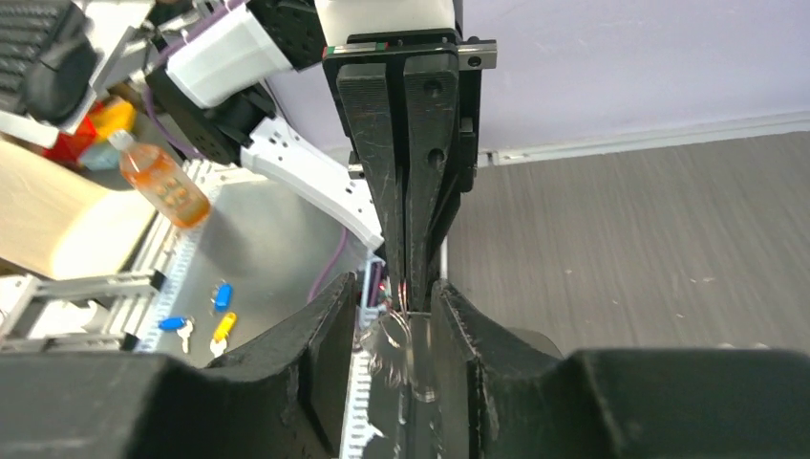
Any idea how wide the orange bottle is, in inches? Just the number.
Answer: 3.0
